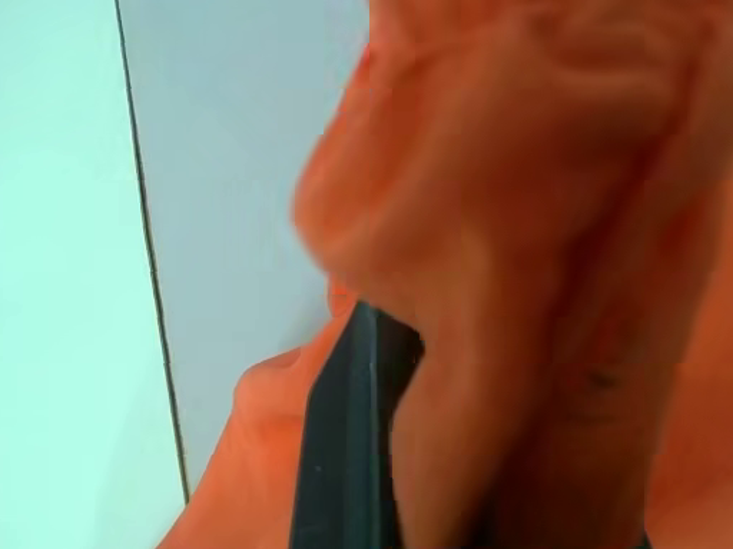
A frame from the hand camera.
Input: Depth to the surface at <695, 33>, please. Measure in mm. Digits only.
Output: 68
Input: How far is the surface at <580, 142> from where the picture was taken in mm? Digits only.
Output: 66
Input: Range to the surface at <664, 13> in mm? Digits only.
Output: 67
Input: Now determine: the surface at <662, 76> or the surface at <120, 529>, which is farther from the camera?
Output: surface at <120, 529>
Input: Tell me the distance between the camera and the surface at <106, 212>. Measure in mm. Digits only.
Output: 273
